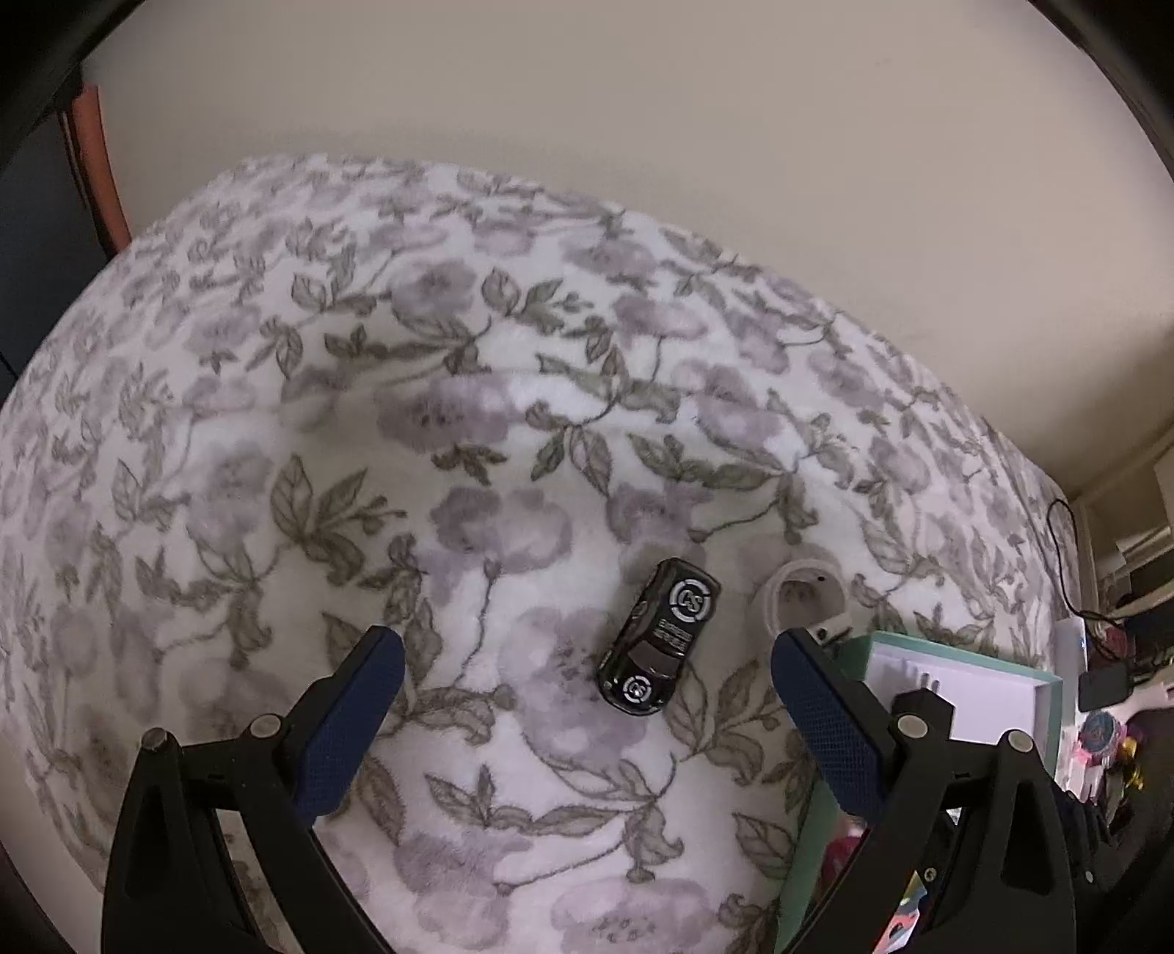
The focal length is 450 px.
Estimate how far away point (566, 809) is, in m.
0.16
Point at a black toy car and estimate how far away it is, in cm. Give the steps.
Pixel: (642, 667)
Edge pixels: (619, 708), (699, 569)
Apparent span = sqrt((699 - 619)**2 + (708 - 569)**2) = 160 px
Real span ~ 6.8 cm
Depth = focal length * real span / apparent span = 450 * 6.8 / 160 = 19.1 cm
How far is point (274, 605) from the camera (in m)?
0.17
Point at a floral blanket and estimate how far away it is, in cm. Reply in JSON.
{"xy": [442, 405], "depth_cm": 22.4}
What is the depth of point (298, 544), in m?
0.19
